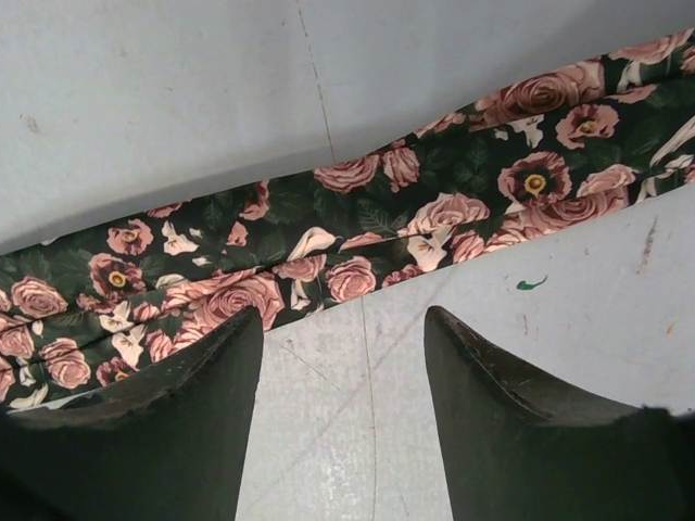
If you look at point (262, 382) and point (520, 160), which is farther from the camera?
point (262, 382)

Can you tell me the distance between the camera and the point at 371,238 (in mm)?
175

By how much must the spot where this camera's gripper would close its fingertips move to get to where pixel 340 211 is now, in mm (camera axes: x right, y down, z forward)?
(-1, -36, 20)

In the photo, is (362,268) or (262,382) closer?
(362,268)

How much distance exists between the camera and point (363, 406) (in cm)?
21.5

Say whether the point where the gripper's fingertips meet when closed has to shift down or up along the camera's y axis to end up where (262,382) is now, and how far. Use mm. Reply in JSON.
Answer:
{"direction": "down", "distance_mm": 38}

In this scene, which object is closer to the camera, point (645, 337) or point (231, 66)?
point (231, 66)

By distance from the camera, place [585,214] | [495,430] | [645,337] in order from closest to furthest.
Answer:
[495,430], [585,214], [645,337]

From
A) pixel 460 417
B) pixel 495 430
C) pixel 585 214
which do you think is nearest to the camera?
pixel 495 430

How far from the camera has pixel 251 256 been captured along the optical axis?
0.592 ft

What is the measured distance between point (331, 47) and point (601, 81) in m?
0.090

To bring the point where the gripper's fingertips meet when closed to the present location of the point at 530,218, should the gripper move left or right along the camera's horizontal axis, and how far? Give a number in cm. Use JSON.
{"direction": "right", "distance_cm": 6.9}

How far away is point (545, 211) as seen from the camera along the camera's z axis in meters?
0.171

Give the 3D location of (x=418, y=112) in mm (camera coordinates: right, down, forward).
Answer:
(25, -53, 168)

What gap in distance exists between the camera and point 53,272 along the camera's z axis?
0.186m

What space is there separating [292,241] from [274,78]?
59mm

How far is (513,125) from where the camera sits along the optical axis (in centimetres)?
15.7

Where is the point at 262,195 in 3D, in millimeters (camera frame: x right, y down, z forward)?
(-31, -23, 170)

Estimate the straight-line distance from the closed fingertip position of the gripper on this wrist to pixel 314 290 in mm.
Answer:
41

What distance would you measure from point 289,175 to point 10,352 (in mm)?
153

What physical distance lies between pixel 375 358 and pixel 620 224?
0.112 meters

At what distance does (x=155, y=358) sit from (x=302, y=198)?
99 millimetres

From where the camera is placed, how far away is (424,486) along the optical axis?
231 mm

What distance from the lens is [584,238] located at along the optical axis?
0.182 m

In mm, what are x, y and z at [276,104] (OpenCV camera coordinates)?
(-26, -56, 169)

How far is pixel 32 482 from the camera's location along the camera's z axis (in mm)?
46

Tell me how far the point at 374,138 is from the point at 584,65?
73 mm
